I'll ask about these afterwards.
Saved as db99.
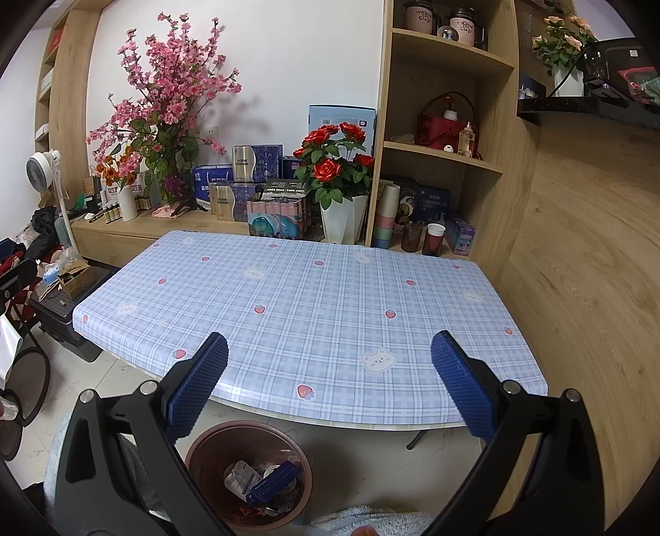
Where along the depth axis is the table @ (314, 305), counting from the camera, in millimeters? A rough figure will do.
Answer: 584 mm
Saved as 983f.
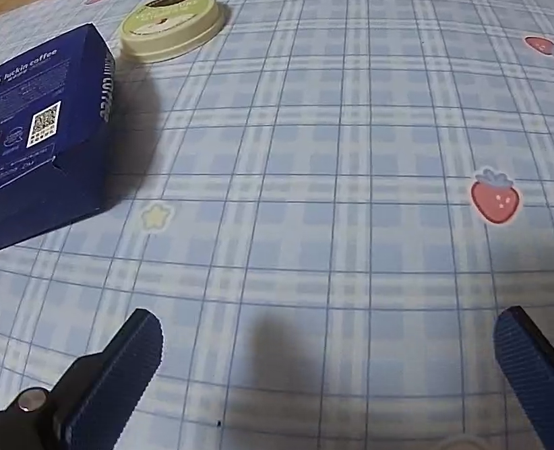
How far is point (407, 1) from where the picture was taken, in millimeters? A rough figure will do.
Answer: 284 mm
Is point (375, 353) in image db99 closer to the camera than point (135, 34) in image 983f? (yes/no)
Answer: no
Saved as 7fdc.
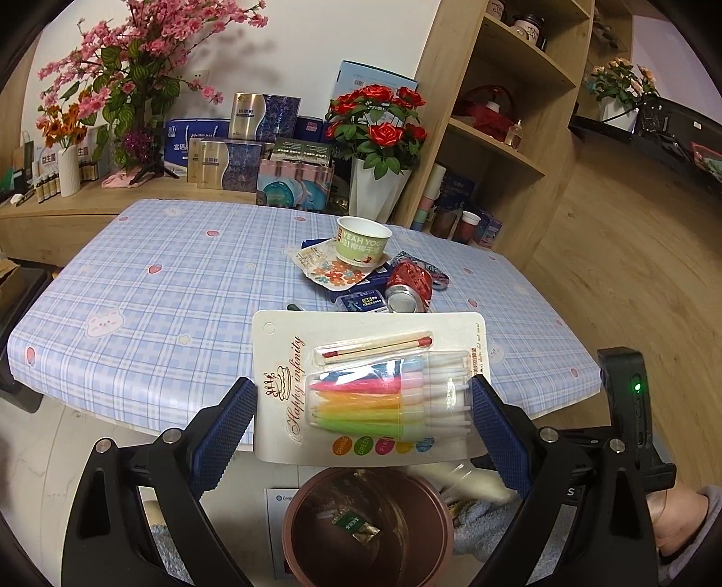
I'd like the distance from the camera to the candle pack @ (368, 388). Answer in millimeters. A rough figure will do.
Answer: 114 mm
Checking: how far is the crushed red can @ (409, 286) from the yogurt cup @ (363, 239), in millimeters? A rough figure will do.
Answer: 98 mm
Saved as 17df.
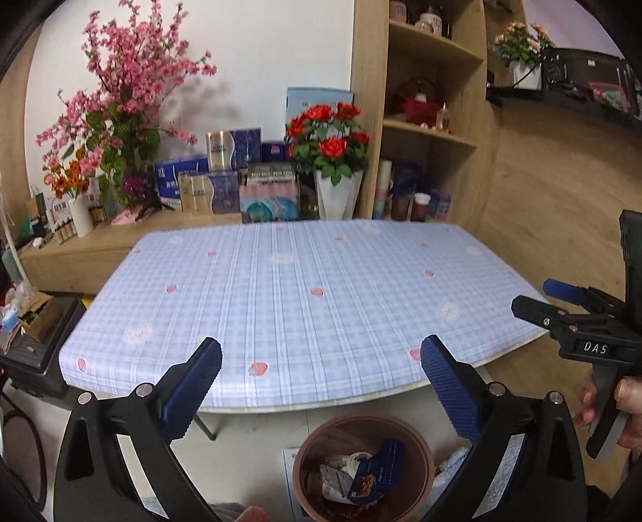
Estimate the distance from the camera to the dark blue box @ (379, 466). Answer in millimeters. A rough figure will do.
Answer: 359 mm
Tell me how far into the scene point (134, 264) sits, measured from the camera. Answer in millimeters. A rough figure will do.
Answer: 552 mm
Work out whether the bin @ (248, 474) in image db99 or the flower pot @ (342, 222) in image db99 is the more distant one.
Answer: the flower pot
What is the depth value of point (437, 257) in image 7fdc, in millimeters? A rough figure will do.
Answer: 699 mm
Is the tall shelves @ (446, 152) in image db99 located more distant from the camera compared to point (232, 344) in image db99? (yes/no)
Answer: yes
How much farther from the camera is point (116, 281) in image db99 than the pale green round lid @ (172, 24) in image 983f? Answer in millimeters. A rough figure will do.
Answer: 302 mm
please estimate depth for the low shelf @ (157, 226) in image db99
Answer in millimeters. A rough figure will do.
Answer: 1013 mm
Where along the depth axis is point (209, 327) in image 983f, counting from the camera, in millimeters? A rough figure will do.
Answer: 164 mm
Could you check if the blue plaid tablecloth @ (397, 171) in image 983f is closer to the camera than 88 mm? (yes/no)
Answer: no
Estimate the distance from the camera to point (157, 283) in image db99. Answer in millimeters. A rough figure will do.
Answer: 594 mm
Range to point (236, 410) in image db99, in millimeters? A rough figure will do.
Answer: 775 mm
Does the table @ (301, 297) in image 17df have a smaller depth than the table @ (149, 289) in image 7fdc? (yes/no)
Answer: no
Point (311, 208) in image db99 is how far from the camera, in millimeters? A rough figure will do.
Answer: 1001 mm
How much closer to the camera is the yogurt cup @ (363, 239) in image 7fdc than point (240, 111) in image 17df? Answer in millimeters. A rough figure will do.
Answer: 500 mm
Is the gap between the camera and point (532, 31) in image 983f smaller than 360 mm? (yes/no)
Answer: yes
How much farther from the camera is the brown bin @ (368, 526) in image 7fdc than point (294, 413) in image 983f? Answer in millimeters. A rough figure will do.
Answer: 336 mm
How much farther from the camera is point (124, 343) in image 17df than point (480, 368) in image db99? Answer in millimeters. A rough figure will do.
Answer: 258 mm
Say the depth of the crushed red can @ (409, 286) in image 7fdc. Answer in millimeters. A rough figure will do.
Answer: 413 mm
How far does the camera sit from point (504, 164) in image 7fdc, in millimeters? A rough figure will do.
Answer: 908 mm
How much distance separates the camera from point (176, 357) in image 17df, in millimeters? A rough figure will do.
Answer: 335 mm
